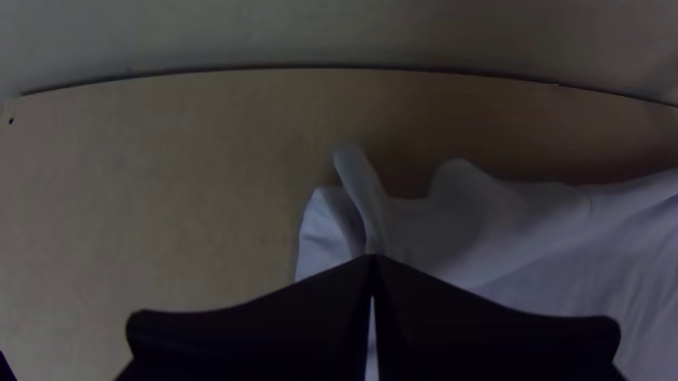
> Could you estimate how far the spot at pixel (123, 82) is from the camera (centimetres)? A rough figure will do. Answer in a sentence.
In this image, the depth of the spot at pixel (123, 82) is roughly 26 cm.
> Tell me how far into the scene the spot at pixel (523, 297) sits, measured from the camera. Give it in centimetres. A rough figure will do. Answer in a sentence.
The spot at pixel (523, 297) appears at a camera distance of 23 cm.
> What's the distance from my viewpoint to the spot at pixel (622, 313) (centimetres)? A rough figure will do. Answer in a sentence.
From the lens, the spot at pixel (622, 313) is about 24 cm away.
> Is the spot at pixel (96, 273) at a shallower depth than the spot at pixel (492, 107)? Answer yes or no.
yes
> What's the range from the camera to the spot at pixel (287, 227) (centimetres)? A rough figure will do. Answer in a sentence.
The z-distance from the camera to the spot at pixel (287, 227) is 24 cm.
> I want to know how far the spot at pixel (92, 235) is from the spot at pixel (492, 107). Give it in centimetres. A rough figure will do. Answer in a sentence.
Between the spot at pixel (92, 235) and the spot at pixel (492, 107), the distance is 36 cm.
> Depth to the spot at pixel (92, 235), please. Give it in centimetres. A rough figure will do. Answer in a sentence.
The camera is separated from the spot at pixel (92, 235) by 21 cm.
